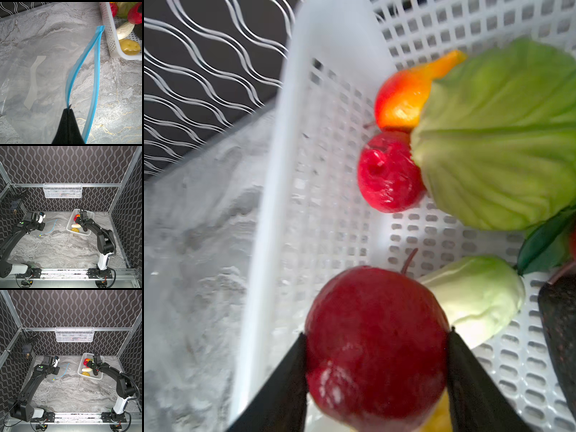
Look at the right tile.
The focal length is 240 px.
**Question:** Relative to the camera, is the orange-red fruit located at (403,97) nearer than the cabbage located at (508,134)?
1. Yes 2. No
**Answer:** 2

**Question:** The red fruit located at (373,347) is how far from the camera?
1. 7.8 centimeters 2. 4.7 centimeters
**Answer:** 1

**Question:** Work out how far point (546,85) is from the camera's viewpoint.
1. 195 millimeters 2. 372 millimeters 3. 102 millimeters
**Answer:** 3

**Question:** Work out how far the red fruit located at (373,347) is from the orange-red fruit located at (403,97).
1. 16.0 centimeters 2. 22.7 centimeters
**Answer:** 1

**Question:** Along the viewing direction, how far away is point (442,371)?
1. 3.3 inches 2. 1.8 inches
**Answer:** 1

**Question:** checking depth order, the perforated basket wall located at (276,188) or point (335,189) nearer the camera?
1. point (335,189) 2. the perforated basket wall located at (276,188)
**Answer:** 2

